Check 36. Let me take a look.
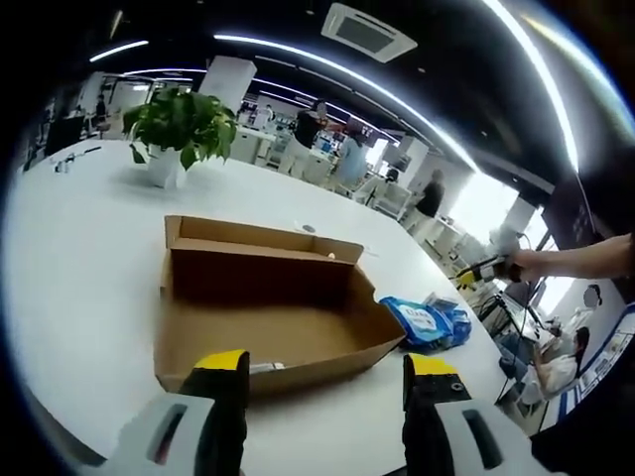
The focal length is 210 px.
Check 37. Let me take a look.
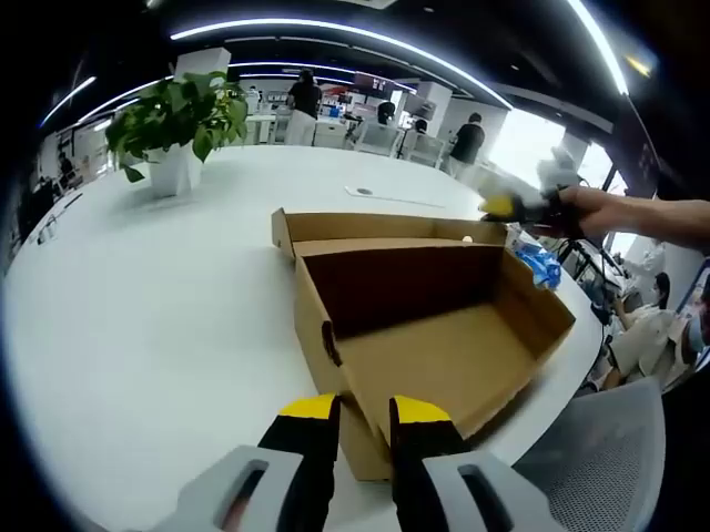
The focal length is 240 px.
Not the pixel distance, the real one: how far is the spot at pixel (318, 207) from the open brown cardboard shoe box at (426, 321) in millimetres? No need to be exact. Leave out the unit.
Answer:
311
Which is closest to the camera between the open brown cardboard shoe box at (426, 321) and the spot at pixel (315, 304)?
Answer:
spot at pixel (315, 304)
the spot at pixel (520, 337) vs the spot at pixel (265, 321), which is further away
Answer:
spot at pixel (520, 337)
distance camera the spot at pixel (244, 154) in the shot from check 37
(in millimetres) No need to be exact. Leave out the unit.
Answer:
656
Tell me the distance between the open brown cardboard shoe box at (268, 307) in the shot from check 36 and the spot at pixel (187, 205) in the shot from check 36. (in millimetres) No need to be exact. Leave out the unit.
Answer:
353
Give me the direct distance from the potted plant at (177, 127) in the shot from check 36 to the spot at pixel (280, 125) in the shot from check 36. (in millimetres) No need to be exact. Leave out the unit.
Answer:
5074
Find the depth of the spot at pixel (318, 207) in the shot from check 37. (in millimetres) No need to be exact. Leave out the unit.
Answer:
430
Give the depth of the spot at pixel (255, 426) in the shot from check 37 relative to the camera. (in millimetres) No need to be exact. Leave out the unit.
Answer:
145
